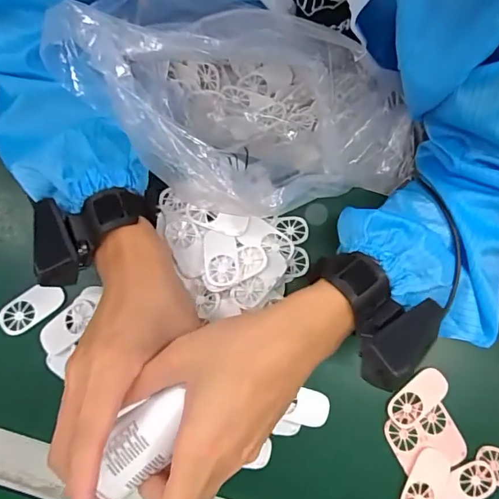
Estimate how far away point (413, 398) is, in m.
0.388
